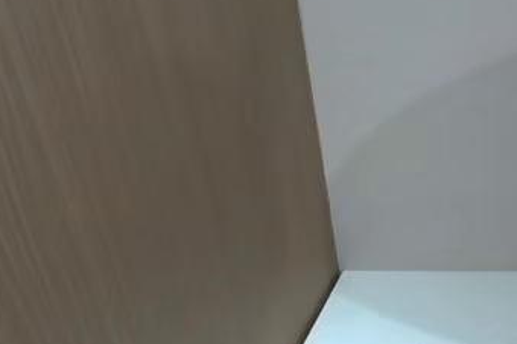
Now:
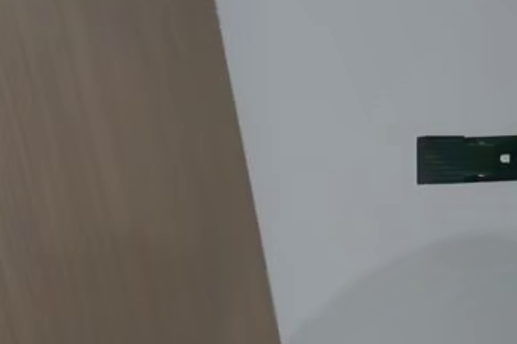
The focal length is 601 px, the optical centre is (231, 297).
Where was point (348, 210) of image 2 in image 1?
[416, 18]
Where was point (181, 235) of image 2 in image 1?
[227, 58]
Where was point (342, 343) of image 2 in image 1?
[395, 175]
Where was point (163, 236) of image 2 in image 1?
[208, 63]
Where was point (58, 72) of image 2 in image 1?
out of view
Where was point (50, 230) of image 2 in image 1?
[85, 70]
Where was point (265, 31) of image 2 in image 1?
out of view
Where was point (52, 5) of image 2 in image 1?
out of view
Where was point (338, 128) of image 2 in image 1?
out of view
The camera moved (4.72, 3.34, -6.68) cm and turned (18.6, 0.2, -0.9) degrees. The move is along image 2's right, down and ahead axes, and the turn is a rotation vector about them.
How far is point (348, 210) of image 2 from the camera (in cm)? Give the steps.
In image 1: (416, 18)
Lens distortion: small
Corrected for the turn = (416, 18) rotated by (-18.6, -0.2, 0.9) degrees = (400, 233)
Disparity in x = 400 - 348 = 52 px
Pixels from centre = 400 - 231 = 169 px
Depth = (focal length * move right - pixels from centre * move ahead) / disparity = (601 * 4.72 - 169 * (-6.68)) / 52 = (2836.72 - (-1128.92)) / 52 = 3965.64 / 52 = 76.3 cm
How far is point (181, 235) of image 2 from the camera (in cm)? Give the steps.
In image 1: (227, 58)
Lens distortion: small
Corrected for the turn = (227, 58) rotated by (-18.6, -0.2, 0.9) degrees = (227, 265)
Disparity in x = 227 - 181 = 46 px
Pixels from centre = 227 - 231 = -4 px
Depth = (focal length * move right - pixels from centre * move ahead) / disparity = (601 * 4.72 - (-4) * (-6.68)) / 46 = (2836.72 - 26.72) / 46 = 2810 / 46 = 61.1 cm
